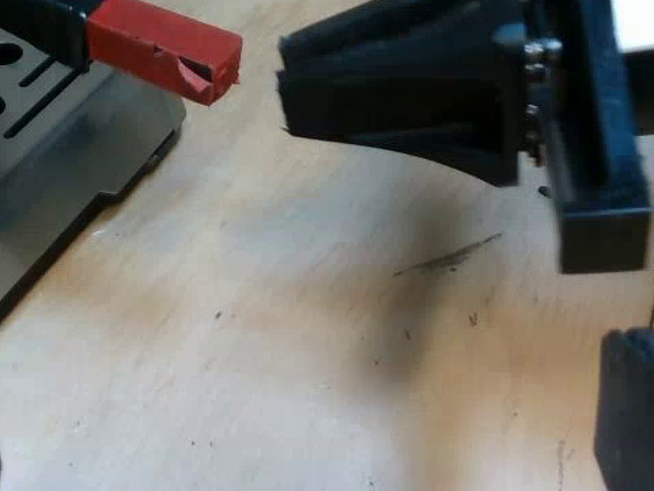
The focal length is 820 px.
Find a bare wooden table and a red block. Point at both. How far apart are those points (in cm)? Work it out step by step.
Bare wooden table: at (276, 321), depth ≈ 37.1 cm
Red block: at (161, 46), depth ≈ 25.3 cm
Gap in the image plane ≈ 10.5 cm
Depth gap = 37.1 - 25.3 = 11.8 cm
Straight-line distance = sqrt(gap in the image plane^2 + depth gap^2) = sqrt(10.5^2 + 11.8^2) = 15.8 cm
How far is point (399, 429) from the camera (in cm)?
33.6
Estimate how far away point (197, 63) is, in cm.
24.9
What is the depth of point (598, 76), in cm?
21.2
